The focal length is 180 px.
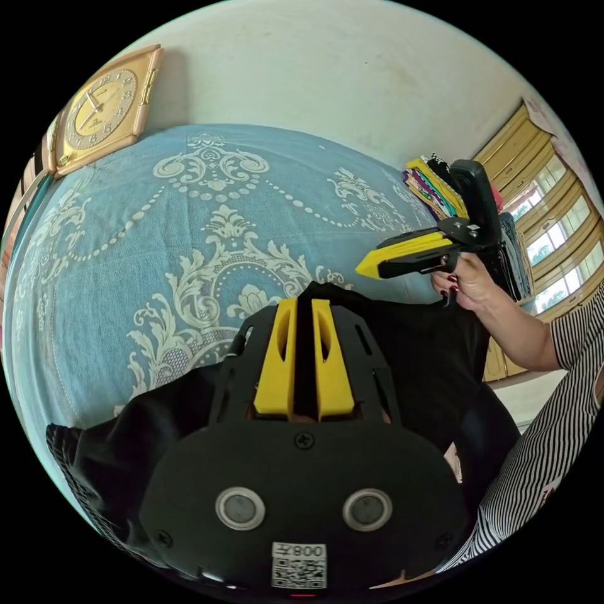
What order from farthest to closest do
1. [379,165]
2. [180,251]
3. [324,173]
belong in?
[379,165] → [324,173] → [180,251]

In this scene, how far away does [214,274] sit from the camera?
0.602 feet

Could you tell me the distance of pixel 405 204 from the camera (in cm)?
52.5

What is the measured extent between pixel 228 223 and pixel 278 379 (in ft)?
0.74

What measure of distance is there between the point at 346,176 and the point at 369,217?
0.18 meters

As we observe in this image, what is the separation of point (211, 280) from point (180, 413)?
0.450 feet

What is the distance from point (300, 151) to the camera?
0.39 meters

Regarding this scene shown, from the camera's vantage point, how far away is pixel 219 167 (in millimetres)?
254

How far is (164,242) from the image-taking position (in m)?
0.17

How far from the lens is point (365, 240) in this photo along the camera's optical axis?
0.32 meters

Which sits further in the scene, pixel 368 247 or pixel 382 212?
pixel 382 212

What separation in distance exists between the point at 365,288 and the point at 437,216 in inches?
29.78

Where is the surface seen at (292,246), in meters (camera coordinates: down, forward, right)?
(-0.087, 0.240, -0.019)

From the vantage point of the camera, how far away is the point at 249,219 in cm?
23.0

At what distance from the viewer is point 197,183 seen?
0.731 feet

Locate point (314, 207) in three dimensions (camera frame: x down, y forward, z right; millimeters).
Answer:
(-184, 295, 15)

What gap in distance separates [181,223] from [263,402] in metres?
0.25

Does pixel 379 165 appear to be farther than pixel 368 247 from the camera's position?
Yes

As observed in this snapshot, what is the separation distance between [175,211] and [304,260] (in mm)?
206

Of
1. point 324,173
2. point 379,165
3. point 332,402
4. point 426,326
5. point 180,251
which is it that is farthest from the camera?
point 379,165

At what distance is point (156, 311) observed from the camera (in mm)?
143

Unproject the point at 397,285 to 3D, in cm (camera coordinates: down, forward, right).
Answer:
(-4.0, 30.0, 16.9)

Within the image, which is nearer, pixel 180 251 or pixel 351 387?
pixel 351 387
